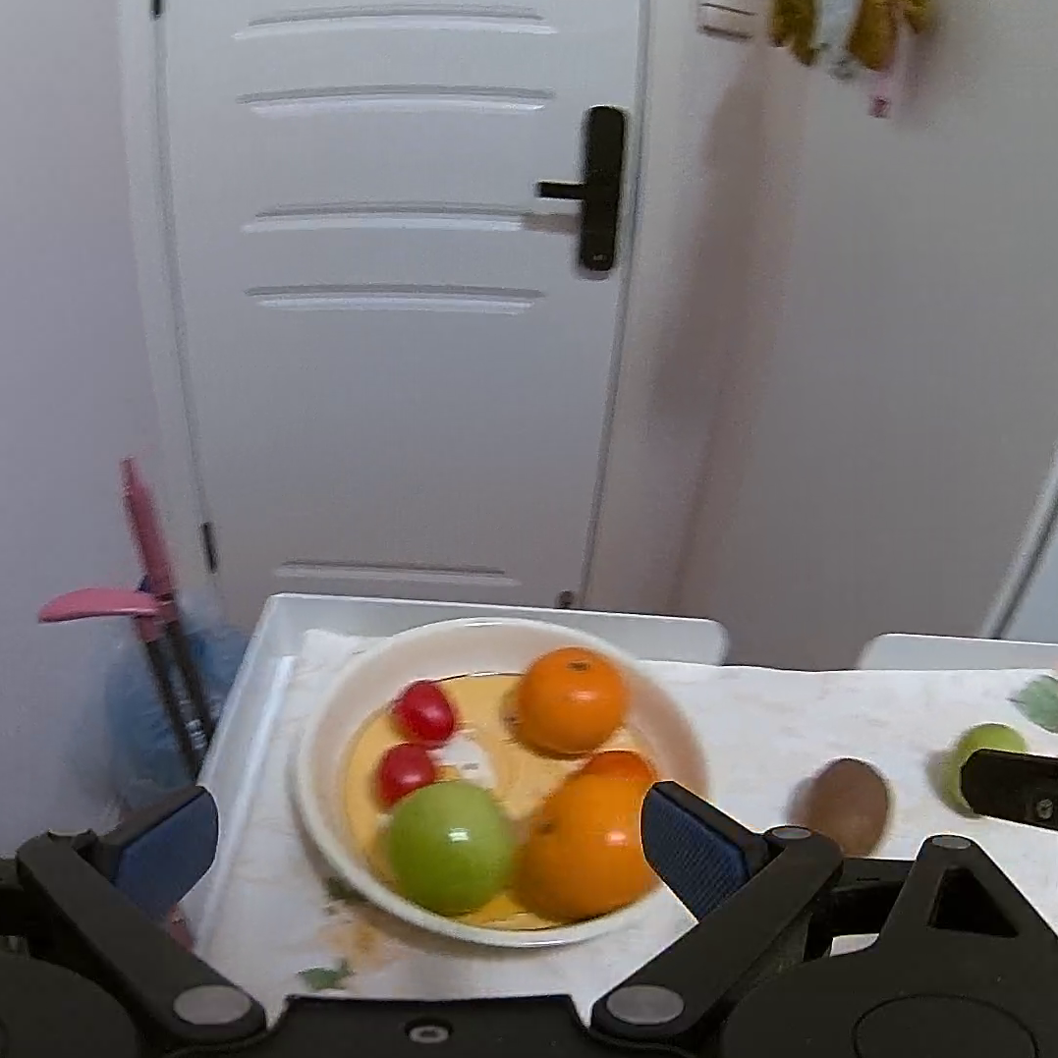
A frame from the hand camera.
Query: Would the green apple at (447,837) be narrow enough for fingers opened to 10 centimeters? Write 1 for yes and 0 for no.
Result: 1
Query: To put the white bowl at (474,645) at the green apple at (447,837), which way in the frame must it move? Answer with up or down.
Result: down
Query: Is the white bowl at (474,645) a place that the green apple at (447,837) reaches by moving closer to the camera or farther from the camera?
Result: farther
